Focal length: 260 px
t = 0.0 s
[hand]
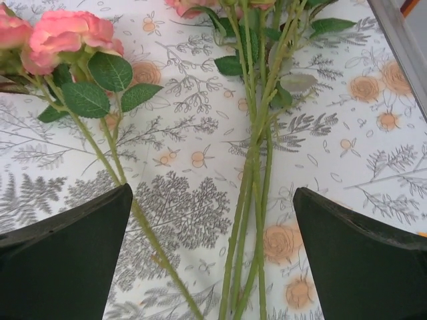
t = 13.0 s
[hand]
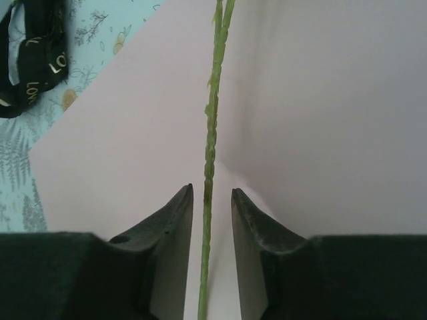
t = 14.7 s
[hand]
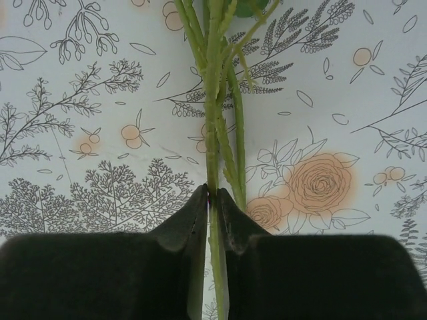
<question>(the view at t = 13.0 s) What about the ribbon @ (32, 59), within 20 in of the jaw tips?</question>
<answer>yes</answer>
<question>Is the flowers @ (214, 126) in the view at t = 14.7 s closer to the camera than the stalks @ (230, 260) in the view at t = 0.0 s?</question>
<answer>yes</answer>
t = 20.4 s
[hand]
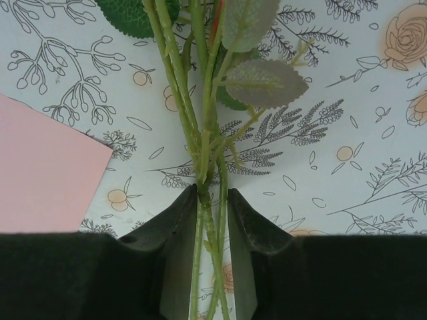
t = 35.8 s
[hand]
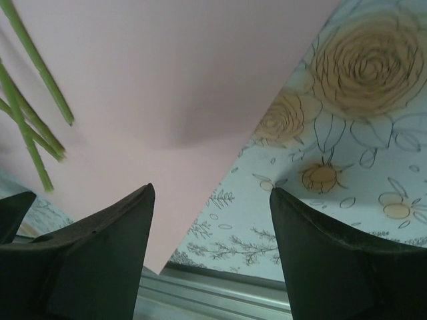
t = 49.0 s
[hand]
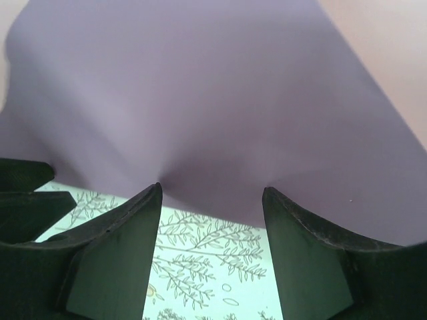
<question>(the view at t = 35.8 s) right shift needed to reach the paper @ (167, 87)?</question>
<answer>no</answer>
